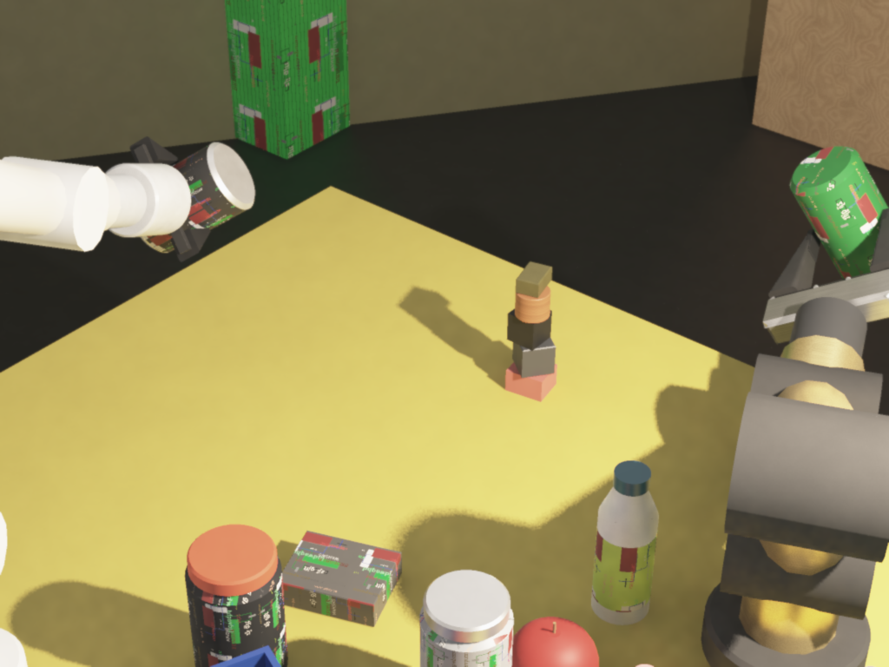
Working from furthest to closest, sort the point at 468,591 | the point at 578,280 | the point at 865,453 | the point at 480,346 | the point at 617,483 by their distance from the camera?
the point at 578,280 > the point at 480,346 > the point at 617,483 > the point at 468,591 > the point at 865,453

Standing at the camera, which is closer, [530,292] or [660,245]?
[530,292]

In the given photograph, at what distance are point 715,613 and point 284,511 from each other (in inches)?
15.94

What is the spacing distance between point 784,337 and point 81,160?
243.1 centimetres

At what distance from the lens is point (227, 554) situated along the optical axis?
1.230 meters

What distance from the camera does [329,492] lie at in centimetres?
148.5

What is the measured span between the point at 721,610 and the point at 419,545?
0.277 m

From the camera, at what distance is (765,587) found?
1.229 meters

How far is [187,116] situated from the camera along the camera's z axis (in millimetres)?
3697

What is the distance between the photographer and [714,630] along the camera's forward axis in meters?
1.294

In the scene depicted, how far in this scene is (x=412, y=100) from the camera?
3.830m

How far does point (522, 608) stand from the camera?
1363mm

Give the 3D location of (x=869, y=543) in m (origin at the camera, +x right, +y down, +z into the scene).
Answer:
(0.291, 0.144, 1.097)

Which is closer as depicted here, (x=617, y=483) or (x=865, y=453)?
(x=865, y=453)

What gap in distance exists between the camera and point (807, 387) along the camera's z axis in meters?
1.358

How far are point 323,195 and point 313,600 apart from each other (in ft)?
2.321

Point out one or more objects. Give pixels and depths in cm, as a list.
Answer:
- cylinder (533, 307): 154.4 cm
- jar (466, 622): 116.3 cm

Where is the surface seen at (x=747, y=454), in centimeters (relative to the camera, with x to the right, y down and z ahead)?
(20.8, 8.3, 110.2)
